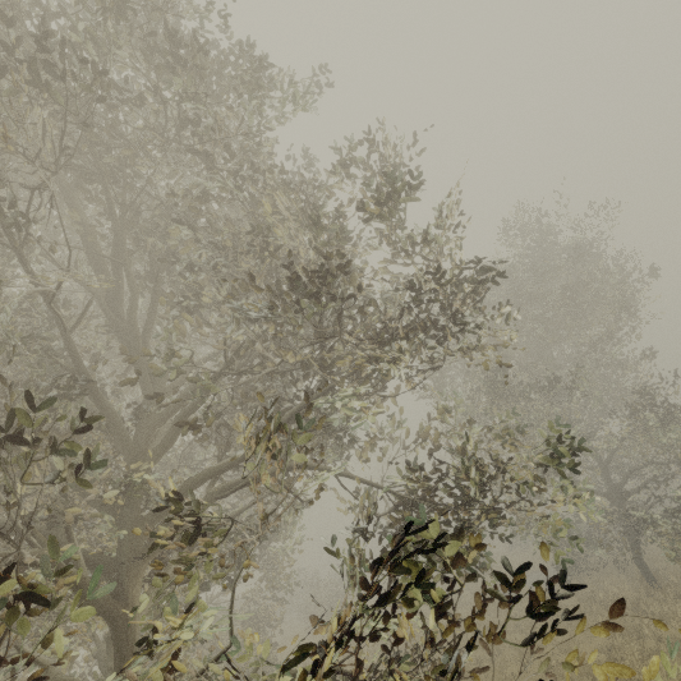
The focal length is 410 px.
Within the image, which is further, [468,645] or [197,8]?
[197,8]

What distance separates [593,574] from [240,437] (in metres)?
22.8

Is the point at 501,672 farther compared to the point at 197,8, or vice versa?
the point at 501,672

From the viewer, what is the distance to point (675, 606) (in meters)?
12.0

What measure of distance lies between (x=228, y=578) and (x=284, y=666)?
7.20 metres

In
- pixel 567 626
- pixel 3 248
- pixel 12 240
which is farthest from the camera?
pixel 567 626

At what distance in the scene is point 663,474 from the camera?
15.8 metres

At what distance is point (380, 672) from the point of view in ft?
23.4

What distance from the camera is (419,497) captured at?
7.68 m

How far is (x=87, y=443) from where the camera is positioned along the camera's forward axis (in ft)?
22.8

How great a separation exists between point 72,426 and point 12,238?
3.37 metres

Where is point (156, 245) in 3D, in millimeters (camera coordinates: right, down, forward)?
(-3290, -1711, 7409)

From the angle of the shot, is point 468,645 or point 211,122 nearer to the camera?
point 468,645

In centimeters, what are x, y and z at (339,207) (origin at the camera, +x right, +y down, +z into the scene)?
(-1, -237, 721)

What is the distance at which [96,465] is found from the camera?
3623 mm

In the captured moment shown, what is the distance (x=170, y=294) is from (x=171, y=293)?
0.14 feet

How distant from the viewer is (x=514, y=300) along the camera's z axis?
59.3 feet

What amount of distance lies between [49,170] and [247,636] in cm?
583

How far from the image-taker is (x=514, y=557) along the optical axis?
28.6 metres

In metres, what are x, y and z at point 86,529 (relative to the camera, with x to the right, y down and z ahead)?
(-4.05, 3.01, 6.72)

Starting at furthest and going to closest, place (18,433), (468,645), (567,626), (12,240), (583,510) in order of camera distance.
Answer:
(567,626) > (583,510) > (12,240) > (18,433) > (468,645)

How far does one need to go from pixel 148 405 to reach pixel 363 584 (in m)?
5.23

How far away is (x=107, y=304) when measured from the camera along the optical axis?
8.19 meters
